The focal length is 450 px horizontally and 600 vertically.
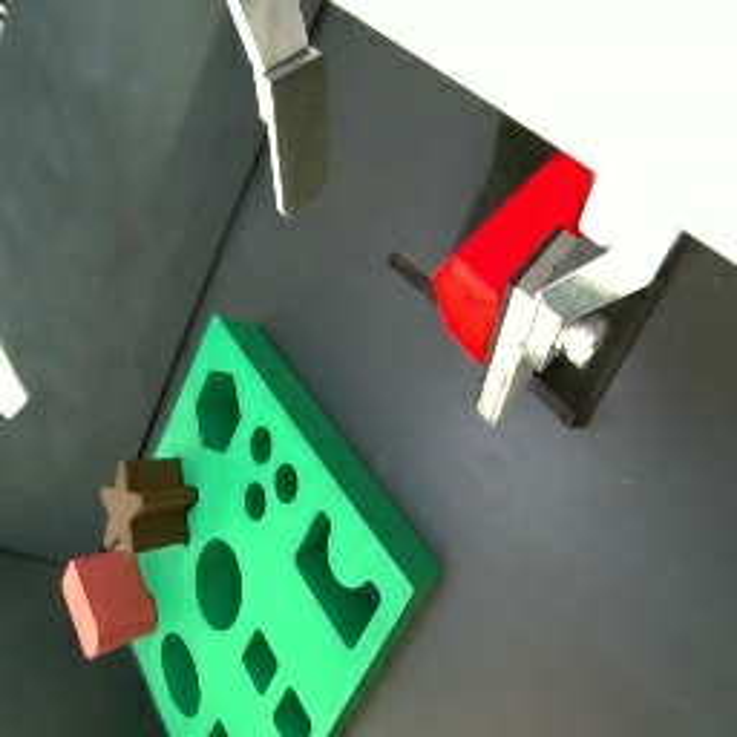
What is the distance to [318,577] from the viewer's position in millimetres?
321

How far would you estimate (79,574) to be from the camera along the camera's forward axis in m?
0.363

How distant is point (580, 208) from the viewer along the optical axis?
222 millimetres

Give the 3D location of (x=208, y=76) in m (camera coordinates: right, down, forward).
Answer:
(-0.133, -0.195, 0.393)

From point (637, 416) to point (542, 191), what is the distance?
115 millimetres

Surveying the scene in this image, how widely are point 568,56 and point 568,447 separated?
241 mm

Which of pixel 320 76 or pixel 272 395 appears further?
pixel 272 395

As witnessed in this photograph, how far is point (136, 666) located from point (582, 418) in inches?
18.69

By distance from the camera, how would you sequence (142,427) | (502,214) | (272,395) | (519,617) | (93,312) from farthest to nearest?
1. (142,427)
2. (93,312)
3. (272,395)
4. (519,617)
5. (502,214)

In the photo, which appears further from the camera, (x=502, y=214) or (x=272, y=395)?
(x=272, y=395)

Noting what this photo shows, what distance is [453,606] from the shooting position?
0.306 m

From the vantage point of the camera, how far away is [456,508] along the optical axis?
1.016 ft

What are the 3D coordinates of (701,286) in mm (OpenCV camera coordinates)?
(189, -35, 247)

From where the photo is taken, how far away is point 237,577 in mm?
399

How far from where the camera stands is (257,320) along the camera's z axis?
0.415m

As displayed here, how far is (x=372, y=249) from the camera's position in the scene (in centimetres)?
35.7

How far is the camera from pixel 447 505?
31.3 cm

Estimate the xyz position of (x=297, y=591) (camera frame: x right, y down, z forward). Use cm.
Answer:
(-4.3, 11.4, 31.2)

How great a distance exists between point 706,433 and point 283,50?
0.840 feet

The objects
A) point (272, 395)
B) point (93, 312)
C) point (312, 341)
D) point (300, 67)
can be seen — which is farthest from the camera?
point (93, 312)

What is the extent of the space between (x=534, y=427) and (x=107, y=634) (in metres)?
0.341

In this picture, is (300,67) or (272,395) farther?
(272,395)

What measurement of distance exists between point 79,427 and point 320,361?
277mm
